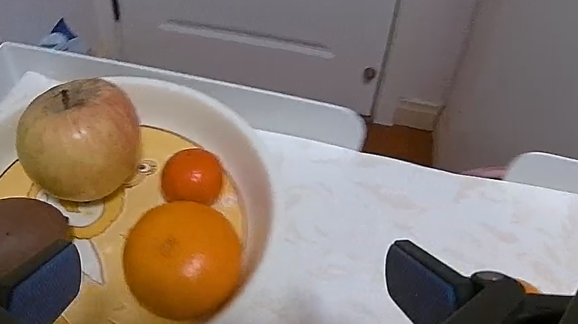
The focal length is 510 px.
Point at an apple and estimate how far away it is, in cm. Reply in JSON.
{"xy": [79, 132], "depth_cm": 25.7}
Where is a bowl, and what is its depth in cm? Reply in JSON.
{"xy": [182, 111], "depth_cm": 32.8}
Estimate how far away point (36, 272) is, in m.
0.104
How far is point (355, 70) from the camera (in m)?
1.334
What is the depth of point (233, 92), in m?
0.326
